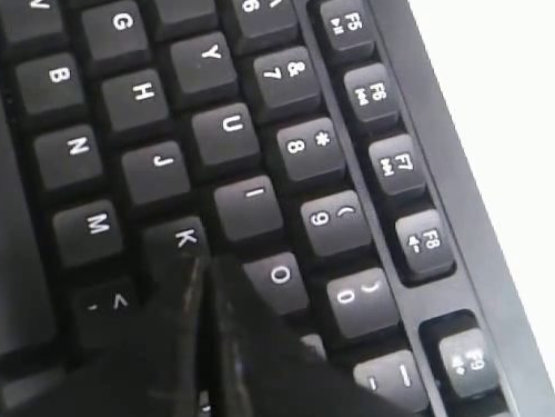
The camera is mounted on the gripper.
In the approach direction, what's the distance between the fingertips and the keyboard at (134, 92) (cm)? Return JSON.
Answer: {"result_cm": 4}
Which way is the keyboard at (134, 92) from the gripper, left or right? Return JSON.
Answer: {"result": "left"}
